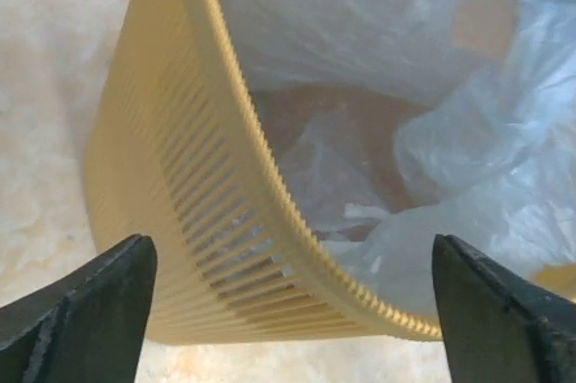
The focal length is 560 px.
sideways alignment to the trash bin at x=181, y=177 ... left by 4.8cm
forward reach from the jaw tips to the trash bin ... 7.5cm
